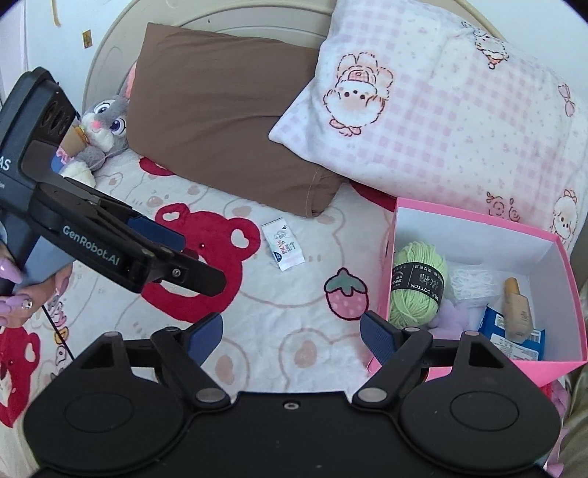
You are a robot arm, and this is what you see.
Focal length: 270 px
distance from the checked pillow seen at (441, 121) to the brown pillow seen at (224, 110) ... 40.0cm.
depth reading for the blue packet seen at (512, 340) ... 26.7cm.
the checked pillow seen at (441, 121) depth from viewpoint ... 35.6cm.
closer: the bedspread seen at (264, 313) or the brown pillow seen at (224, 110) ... The bedspread.
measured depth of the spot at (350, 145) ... 38.8cm.
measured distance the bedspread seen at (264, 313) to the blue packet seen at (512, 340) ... 35.6cm.
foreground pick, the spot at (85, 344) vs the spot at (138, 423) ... The spot at (138, 423).
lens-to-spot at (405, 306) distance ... 28.5cm.
